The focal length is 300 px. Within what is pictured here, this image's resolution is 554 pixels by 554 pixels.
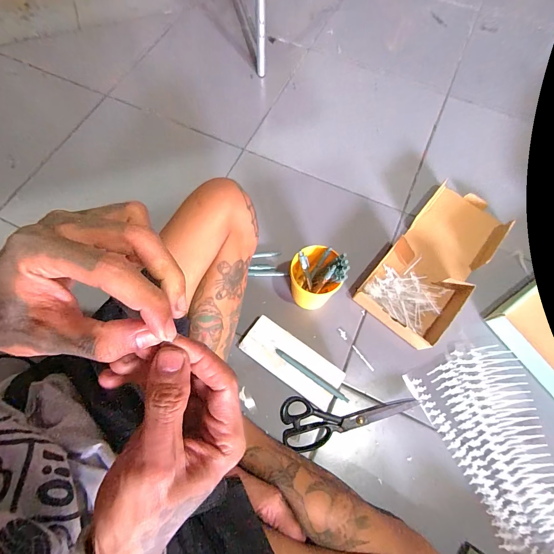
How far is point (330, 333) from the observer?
574mm

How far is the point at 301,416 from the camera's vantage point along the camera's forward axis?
0.51 m

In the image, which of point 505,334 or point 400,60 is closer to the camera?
point 505,334

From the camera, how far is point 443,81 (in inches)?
29.61

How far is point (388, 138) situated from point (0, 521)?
83.1 centimetres

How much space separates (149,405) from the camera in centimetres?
16.4

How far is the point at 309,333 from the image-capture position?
57.6cm

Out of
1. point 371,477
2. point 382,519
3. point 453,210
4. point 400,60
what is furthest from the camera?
point 400,60

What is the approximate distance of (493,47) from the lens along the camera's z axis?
793 mm

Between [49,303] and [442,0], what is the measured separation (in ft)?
3.97

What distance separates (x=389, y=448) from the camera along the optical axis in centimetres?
50.7

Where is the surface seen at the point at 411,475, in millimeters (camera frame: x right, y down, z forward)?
(219, 323, 489)

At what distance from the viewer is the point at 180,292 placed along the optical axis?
0.18 m

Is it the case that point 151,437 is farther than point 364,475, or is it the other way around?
point 364,475

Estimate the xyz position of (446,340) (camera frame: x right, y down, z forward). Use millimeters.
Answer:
(320, 120, 568)

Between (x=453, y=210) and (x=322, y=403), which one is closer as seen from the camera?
(x=322, y=403)

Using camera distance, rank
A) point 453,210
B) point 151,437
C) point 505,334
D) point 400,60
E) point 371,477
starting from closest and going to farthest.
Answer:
1. point 151,437
2. point 371,477
3. point 505,334
4. point 453,210
5. point 400,60

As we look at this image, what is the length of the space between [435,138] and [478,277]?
0.36m

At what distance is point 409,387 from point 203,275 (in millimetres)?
412

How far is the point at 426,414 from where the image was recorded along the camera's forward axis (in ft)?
1.72

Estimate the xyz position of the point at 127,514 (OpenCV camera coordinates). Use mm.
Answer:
(-77, 122, 155)

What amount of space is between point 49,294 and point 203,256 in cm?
27.0

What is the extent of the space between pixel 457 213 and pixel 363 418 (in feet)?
1.52
